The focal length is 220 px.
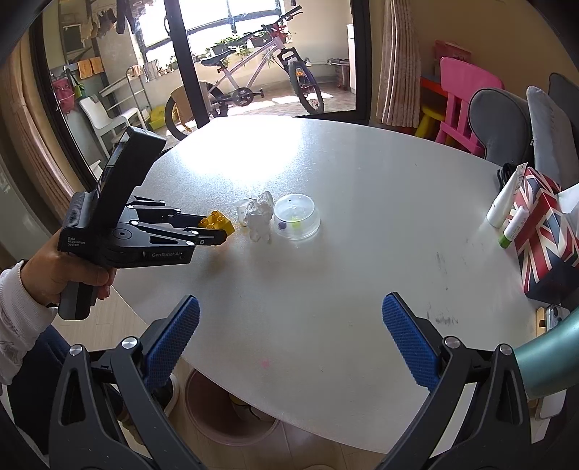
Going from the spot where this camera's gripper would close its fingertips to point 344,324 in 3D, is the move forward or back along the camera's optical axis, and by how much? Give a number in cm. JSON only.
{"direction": "forward", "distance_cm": 5.9}

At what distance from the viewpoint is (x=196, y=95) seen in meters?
1.06

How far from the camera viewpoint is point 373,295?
0.20 metres

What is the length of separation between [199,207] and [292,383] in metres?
0.28

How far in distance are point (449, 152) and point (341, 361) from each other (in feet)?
1.47

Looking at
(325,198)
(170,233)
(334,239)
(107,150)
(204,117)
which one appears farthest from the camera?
(107,150)

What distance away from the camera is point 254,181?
34.8 cm

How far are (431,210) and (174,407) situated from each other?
81.9 centimetres

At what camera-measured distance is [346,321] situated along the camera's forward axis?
189mm

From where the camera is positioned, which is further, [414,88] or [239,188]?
[414,88]

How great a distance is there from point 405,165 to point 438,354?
350mm

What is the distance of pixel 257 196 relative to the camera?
1.057 ft

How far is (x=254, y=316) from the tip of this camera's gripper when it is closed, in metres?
0.09

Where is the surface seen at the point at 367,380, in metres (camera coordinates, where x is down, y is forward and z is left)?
(0.124, 0.150, -0.066)

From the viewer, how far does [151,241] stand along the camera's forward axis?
0.544ft

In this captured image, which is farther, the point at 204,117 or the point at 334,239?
the point at 204,117

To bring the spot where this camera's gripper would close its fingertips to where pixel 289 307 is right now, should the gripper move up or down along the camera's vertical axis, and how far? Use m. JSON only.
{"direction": "down", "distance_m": 0.033}

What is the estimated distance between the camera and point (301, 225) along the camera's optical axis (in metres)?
0.25

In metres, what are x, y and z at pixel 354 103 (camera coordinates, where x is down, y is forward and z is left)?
(-1.240, 1.775, -0.612)

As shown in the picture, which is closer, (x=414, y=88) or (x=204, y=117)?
(x=414, y=88)

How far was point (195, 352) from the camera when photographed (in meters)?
0.18

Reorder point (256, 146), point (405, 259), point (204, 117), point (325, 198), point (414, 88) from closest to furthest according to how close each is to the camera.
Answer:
point (405, 259)
point (325, 198)
point (256, 146)
point (414, 88)
point (204, 117)

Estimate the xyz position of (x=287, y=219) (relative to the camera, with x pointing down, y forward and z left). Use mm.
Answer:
(-17, 255, 2)

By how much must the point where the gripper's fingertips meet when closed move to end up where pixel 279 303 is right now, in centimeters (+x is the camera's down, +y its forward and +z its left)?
(3.1, 8.1, 1.1)

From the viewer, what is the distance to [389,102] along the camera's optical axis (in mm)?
1048

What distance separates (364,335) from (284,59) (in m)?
1.75

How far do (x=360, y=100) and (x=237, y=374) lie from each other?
1619 millimetres
